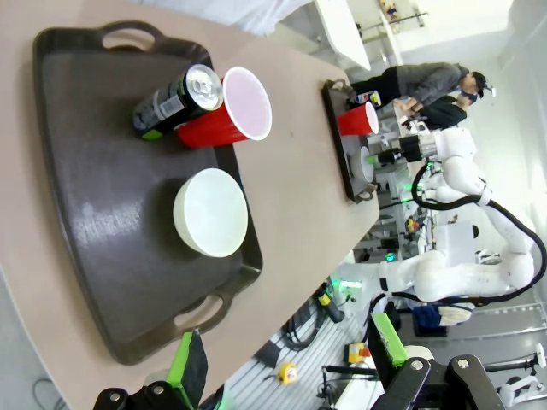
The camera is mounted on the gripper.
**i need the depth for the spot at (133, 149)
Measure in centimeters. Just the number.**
35.0

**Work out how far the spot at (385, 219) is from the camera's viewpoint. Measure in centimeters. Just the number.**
276.5

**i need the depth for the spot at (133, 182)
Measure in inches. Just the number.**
13.6

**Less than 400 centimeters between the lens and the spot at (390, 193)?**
yes

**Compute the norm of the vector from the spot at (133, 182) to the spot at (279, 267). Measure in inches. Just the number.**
12.9

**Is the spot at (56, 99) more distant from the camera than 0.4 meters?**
no

